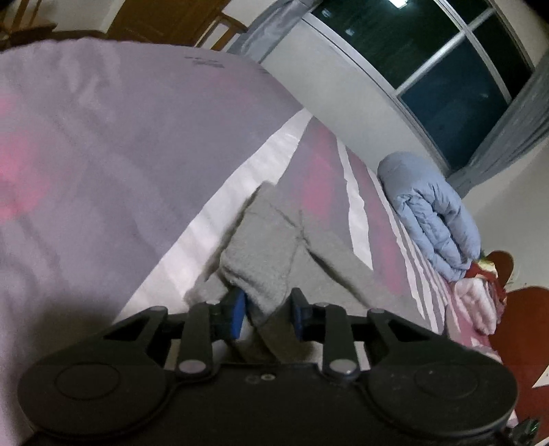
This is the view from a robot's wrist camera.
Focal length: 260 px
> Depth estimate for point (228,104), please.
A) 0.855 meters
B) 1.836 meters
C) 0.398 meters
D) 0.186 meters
C)
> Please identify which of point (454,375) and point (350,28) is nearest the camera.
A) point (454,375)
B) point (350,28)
A)
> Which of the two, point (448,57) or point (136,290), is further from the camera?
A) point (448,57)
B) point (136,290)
A)
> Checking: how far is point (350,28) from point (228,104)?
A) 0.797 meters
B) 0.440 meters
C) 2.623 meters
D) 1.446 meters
D)
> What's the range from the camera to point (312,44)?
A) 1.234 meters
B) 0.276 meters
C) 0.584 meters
A)
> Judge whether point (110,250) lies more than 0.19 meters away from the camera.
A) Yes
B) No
B)
